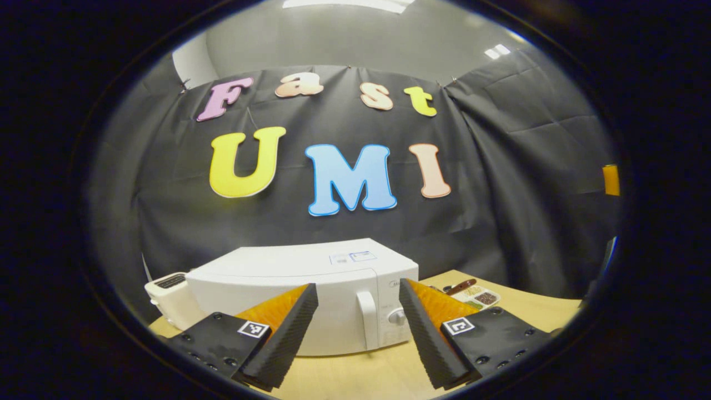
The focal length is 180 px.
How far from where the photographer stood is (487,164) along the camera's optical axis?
819 mm

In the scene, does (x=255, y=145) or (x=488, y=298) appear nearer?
(x=488, y=298)

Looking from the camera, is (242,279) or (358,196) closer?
(242,279)

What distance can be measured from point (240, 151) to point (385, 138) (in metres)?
0.651

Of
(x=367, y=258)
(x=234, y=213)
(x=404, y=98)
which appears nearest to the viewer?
(x=367, y=258)

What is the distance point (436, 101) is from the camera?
37.44 inches

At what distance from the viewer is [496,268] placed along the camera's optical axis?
0.717 m

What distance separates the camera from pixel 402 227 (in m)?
0.703

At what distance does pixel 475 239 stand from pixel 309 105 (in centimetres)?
110.8

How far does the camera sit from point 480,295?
1.316 feet

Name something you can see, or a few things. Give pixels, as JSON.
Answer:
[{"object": "toaster", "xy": [166, 297]}, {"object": "bench", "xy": [361, 375]}]

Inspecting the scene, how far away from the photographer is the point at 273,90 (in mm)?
682

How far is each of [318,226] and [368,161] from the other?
366 millimetres

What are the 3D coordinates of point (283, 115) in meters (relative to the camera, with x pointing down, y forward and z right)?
(-0.460, 0.670, -0.327)

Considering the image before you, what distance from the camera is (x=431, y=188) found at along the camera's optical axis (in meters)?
0.772

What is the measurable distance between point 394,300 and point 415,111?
1.044 metres

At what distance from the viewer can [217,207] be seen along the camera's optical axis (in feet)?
1.729

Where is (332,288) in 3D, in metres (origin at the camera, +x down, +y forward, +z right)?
(0.140, 0.232, -0.033)
